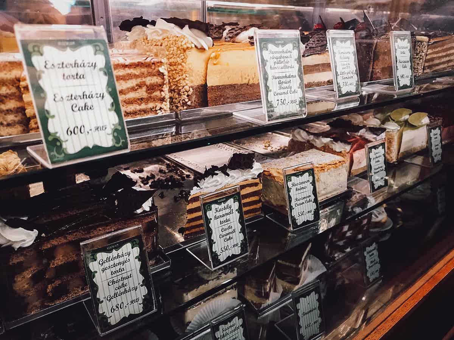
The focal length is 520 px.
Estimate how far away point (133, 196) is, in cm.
49.4
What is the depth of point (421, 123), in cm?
82.2
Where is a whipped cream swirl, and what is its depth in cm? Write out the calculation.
Pixel: (170, 30)
Edge pixels: (127, 32), (212, 40)
Apparent size = sqrt((212 - 127)**2 + (40 - 32)**2) = 85 px
Physical size ~ 8.8 cm
Depth = focal length * physical size / apparent size = 520 * 8.8 / 85 = 53.8 cm
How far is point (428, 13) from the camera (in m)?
0.85
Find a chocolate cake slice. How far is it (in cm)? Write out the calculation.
Pixel: (224, 180)
Edge pixels: (186, 217), (261, 166)
Apparent size = sqrt((261 - 186)**2 + (217 - 166)**2) = 91 px
Physical size ~ 10.4 cm
Depth = focal length * physical size / apparent size = 520 * 10.4 / 91 = 59.4 cm
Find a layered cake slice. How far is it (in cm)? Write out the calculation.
Pixel: (178, 56)
Edge pixels: (157, 19), (206, 105)
Apparent size = sqrt((206 - 157)**2 + (105 - 19)**2) = 99 px
Physical size ~ 10.2 cm
Depth = focal length * physical size / apparent size = 520 * 10.2 / 99 = 53.6 cm
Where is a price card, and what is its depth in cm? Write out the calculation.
Pixel: (73, 92)
Edge pixels: (51, 25), (92, 158)
Apparent size = sqrt((92 - 51)**2 + (158 - 25)**2) = 139 px
Physical size ~ 10.5 cm
Depth = focal length * physical size / apparent size = 520 * 10.5 / 139 = 39.3 cm
